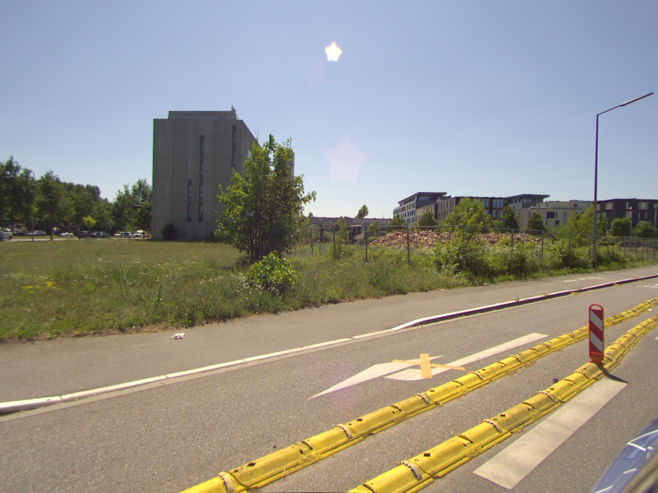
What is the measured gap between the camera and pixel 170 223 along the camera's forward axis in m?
75.7

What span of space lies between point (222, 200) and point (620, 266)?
23743mm

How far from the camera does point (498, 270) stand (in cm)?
1602

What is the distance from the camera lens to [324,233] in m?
57.5

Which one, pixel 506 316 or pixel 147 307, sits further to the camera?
pixel 506 316

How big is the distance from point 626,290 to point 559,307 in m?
6.20

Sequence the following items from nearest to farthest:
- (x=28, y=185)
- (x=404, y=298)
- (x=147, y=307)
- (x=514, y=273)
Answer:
(x=147, y=307) → (x=404, y=298) → (x=514, y=273) → (x=28, y=185)

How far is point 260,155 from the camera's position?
1576 centimetres

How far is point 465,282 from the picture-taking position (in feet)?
43.8

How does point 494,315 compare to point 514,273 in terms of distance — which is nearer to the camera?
point 494,315

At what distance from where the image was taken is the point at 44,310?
666cm

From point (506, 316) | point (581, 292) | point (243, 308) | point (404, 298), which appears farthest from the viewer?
point (581, 292)

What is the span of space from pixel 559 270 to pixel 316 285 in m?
14.3

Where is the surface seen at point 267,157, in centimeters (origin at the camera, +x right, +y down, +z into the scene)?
(-245, -341, 1607)

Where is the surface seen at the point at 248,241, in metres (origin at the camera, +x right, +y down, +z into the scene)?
(-3.20, -0.20, 16.07)

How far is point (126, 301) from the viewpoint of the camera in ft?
26.0

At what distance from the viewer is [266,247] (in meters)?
16.3

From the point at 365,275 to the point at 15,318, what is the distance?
855cm

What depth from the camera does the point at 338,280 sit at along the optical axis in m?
10.5

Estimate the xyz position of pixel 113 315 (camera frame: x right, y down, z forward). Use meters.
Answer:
(-3.61, 1.11, 6.70)

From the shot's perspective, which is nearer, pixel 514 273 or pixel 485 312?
pixel 485 312

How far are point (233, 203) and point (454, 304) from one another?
10.3m

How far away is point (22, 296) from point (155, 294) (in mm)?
2272
